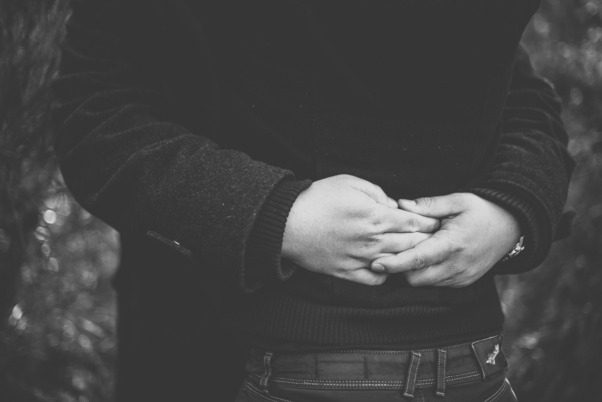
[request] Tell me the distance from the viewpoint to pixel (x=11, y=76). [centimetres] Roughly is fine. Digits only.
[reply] 86
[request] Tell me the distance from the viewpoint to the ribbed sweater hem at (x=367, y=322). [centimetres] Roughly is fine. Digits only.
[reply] 66
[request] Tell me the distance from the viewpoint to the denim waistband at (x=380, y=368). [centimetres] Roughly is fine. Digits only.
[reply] 65
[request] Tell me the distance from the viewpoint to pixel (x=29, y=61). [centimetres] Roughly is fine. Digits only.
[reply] 86
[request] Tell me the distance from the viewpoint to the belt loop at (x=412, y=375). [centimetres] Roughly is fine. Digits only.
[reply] 65
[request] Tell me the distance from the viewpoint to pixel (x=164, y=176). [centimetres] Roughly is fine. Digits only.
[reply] 64
